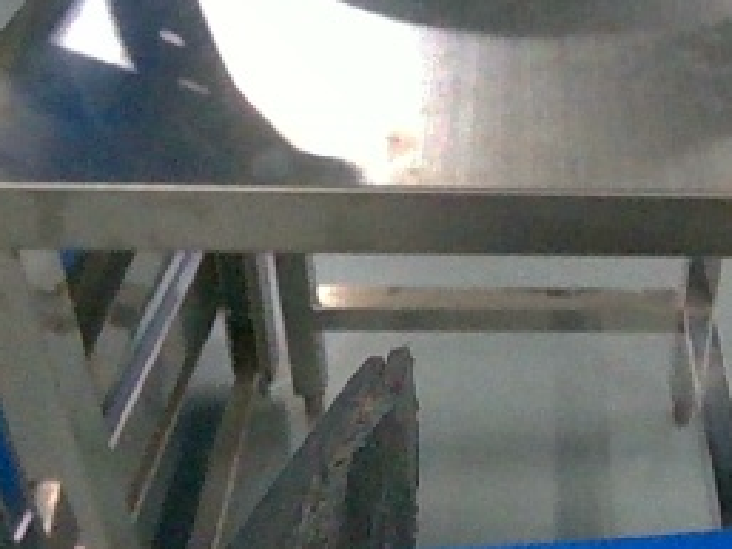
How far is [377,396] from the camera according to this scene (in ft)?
0.291

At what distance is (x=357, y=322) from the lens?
54.58 inches

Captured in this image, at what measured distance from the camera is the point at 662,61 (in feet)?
2.003

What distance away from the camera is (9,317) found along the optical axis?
605 mm

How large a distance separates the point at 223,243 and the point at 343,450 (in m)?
0.471

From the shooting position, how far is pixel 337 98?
1.954ft

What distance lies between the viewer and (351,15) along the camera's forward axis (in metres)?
0.670

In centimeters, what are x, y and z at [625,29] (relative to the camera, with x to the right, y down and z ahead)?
(14.8, -14.0, 64.1)

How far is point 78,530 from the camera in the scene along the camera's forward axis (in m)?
0.716

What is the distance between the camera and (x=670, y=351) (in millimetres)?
1555

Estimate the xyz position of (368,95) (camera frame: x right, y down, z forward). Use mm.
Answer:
(2, -93, 597)

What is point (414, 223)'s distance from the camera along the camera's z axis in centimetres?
53.5

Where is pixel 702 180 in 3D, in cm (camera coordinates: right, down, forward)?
(15.4, -4.3, 51.7)

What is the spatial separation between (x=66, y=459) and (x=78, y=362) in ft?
0.194

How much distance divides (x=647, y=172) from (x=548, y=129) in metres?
0.059
